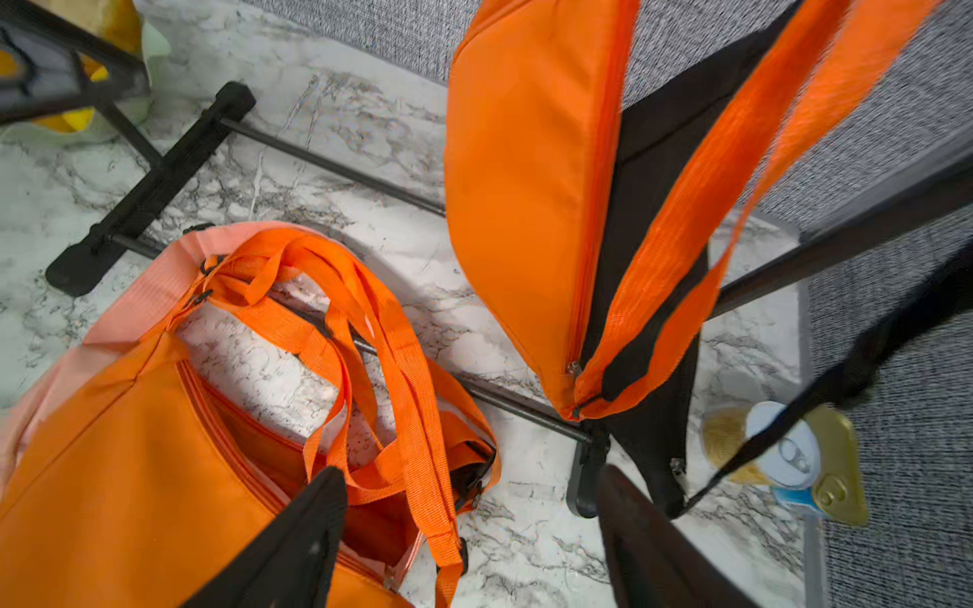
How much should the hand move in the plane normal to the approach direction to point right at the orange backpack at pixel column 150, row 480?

Move 0.244 metres to the left and 0.140 metres down.

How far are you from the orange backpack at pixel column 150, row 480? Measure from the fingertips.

0.301 metres in a straight line.

